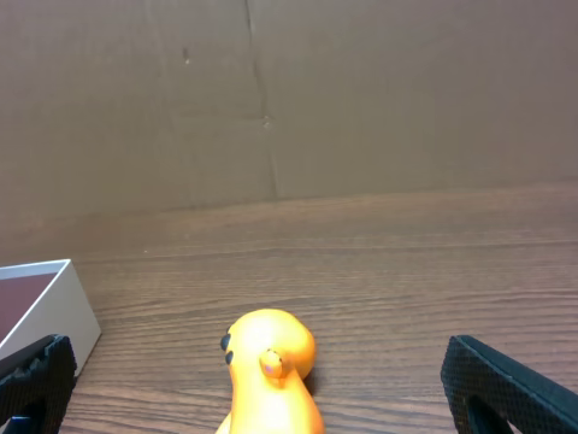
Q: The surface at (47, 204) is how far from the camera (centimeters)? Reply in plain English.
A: The surface at (47, 204) has a depth from the camera of 68.0 cm.
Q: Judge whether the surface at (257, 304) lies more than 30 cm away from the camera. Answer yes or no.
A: yes
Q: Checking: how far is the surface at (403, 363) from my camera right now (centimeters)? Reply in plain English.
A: The surface at (403, 363) sits 32.3 cm from the camera.
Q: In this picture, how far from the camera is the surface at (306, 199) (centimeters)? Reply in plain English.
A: The image puts the surface at (306, 199) at a depth of 63.3 cm.
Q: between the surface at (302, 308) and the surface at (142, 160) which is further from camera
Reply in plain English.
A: When the surface at (302, 308) and the surface at (142, 160) are compared by camera distance, the farther is the surface at (142, 160).
